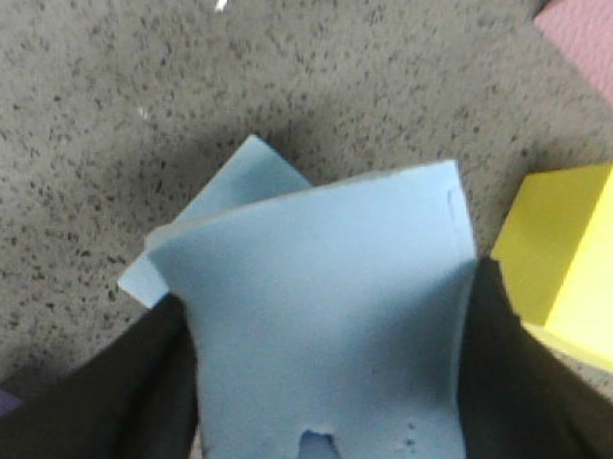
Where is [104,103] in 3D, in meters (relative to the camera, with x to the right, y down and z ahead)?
(-0.073, -0.046, 0.243)

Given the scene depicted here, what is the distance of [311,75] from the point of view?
0.254 m

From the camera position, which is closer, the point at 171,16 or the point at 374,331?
the point at 374,331

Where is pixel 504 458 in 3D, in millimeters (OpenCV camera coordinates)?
(29, 34, 97)

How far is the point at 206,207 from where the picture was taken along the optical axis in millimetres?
188

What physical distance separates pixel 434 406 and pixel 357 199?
0.042 metres

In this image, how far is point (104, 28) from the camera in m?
0.243

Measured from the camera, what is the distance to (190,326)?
11.5 cm

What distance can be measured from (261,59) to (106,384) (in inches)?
7.26

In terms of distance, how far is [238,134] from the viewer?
0.249 meters

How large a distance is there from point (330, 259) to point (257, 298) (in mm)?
14

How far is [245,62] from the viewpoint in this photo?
0.250 metres

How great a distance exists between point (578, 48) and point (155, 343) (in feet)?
0.737

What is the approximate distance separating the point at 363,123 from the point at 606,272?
10.5 centimetres

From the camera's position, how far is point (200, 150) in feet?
0.811

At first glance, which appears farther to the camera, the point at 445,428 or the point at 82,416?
the point at 445,428

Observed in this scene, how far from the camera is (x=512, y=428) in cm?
9.4

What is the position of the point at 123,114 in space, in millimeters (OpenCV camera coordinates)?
(-67, -42, 244)

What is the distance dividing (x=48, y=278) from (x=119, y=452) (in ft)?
0.561

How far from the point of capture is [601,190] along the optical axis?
0.679 ft

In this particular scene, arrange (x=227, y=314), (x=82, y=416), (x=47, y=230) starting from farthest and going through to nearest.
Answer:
(x=47, y=230) > (x=227, y=314) > (x=82, y=416)

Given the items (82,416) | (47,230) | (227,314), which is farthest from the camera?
(47,230)

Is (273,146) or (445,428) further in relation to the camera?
(273,146)
